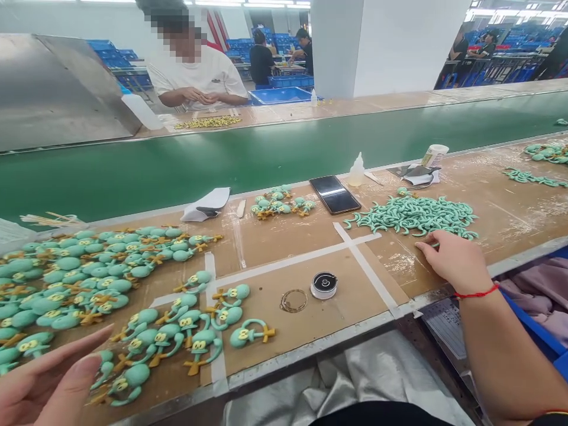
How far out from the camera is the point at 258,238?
1.298 ft

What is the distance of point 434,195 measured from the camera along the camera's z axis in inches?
15.81

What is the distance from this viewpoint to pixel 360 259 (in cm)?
31.2

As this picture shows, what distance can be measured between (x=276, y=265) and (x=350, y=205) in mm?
230

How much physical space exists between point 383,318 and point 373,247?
14.3 centimetres

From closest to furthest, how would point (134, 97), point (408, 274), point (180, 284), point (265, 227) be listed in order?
point (408, 274)
point (180, 284)
point (265, 227)
point (134, 97)

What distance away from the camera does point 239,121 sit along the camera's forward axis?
97.8 centimetres

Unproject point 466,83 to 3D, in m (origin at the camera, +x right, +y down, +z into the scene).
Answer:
(3.936, -3.790, 3.287)

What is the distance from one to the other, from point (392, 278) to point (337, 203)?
9.14 inches

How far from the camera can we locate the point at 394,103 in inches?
40.75

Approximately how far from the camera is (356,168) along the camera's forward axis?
430 millimetres

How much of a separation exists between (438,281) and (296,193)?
38.1 centimetres

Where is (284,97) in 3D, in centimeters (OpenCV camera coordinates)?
(0.9, -130.5, 163.3)

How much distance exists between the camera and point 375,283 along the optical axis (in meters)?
0.278

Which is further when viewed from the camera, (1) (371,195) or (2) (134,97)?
(2) (134,97)

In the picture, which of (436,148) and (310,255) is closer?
(310,255)

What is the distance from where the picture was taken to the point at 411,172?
45.8cm

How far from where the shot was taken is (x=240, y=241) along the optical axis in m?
0.400

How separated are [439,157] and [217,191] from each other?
61.1 centimetres

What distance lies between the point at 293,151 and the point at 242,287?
132.8 cm

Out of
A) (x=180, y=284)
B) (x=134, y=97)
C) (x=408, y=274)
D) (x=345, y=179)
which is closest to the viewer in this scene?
(x=408, y=274)

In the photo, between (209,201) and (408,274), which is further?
(209,201)

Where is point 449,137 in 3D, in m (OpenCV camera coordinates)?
(1.283, -0.798, 1.219)
